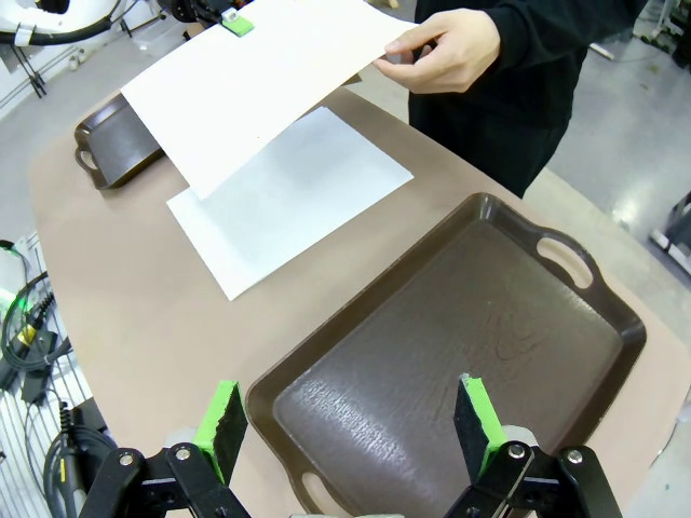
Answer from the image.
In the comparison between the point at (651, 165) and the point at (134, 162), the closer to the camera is the point at (134, 162).
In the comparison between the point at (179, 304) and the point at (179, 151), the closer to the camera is the point at (179, 151).
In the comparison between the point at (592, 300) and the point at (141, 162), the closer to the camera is the point at (592, 300).
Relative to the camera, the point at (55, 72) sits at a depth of 2968 mm.
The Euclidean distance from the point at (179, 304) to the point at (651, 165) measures 2396 mm.
